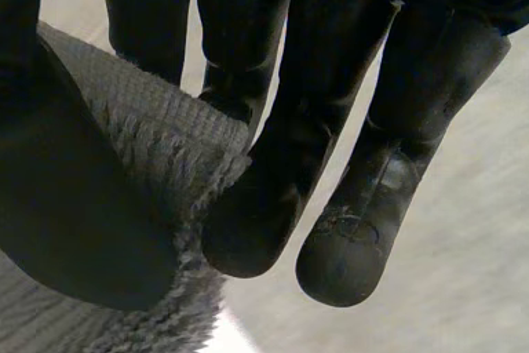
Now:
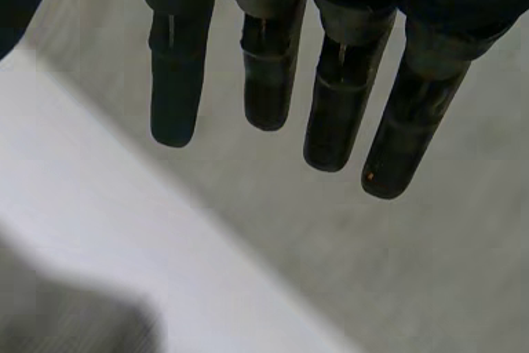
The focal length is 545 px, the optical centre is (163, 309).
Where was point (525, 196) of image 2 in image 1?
[470, 300]
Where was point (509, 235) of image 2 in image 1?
[450, 330]
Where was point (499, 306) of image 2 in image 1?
out of view
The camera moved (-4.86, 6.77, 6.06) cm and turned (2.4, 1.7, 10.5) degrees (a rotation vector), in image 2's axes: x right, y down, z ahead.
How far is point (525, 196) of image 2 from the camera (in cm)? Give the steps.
Match in image 1: (470, 300)
Lens distortion: too large to triangulate
Estimated depth ≈ 53.1 cm
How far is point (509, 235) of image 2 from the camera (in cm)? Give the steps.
Match in image 1: (450, 330)
Lens distortion: small
Without the rotation = (450, 330) rotated by (-2.4, -1.7, -10.5) degrees = (431, 302)
Shift in x = 431 - 509 = -78 px
Pixels from centre = 431 - 163 = 268 px
Depth = (focal length × move right - pixels from centre × move ahead) / shift = (545 × (-4.86) - 268 × 6.06) / (-78) = (-2648.7 - 1624.08) / (-78) = -4272.78 / (-78) = 54.8 cm
